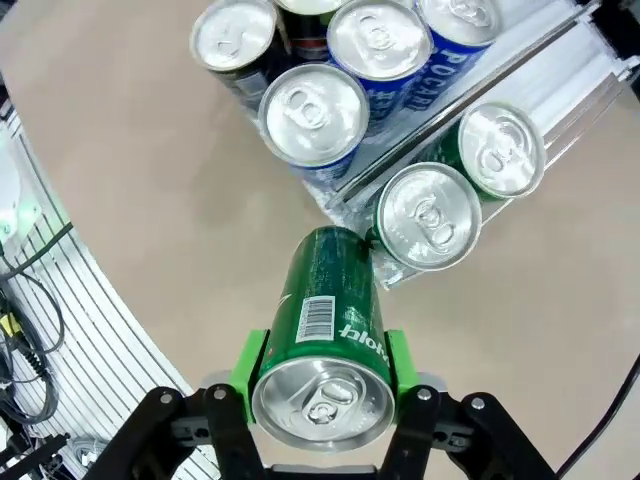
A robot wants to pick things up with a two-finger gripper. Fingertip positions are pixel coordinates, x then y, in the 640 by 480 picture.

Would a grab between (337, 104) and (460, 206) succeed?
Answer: No

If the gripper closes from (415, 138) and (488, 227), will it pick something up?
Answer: Yes

